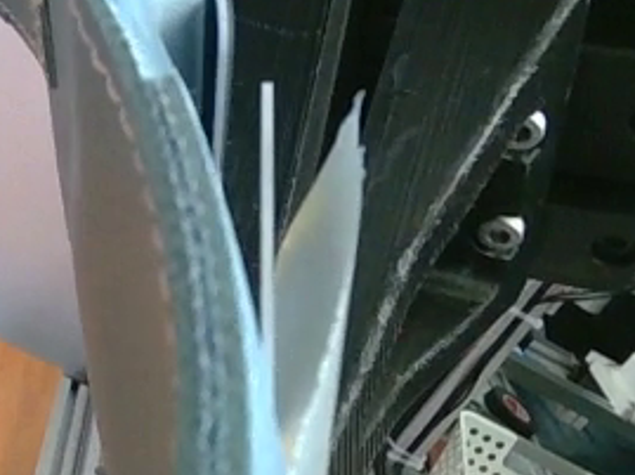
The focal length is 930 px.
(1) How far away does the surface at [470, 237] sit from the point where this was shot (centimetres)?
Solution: 14.7
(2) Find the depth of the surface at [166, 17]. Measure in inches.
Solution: 4.2
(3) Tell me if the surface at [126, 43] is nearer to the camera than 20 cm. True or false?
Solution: True
